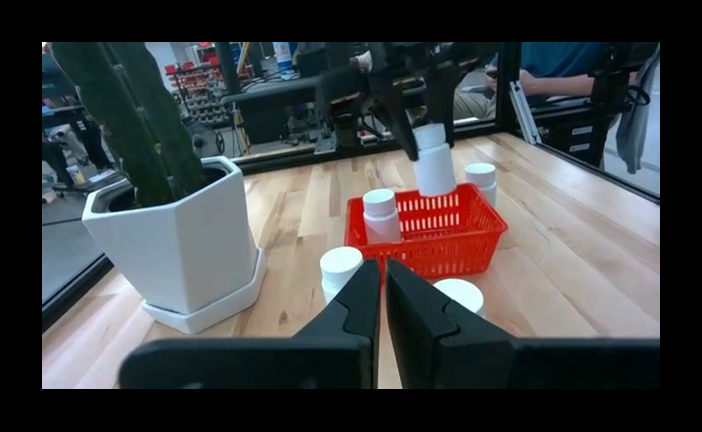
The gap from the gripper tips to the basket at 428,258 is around 218 mm.
